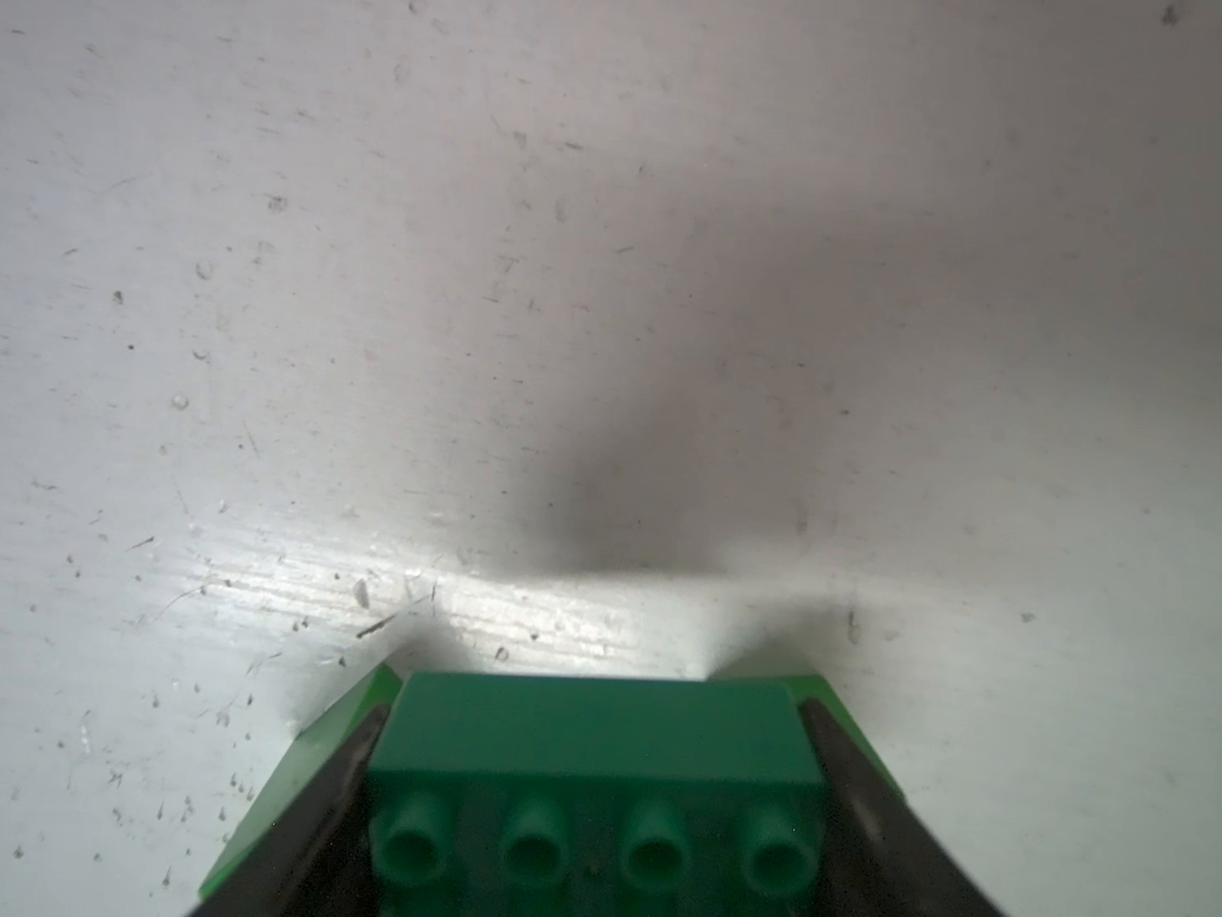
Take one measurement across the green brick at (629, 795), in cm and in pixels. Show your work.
True size: about 5.8 cm
Opposite edges: (371, 795), (825, 795)
Size in the image = 825 - 371 = 454 px
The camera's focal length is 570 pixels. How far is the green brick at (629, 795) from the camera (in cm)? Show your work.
Distance = focal length * true size / size in the image = 570 * 5.8 / 454 = 7.3 cm
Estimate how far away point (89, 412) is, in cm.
12.7
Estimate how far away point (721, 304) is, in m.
0.132
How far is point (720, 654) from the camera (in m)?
0.146
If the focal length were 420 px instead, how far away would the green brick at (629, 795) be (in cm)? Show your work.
Distance = focal length * true size / size in the image = 420 * 5.8 / 454 = 5.4 cm
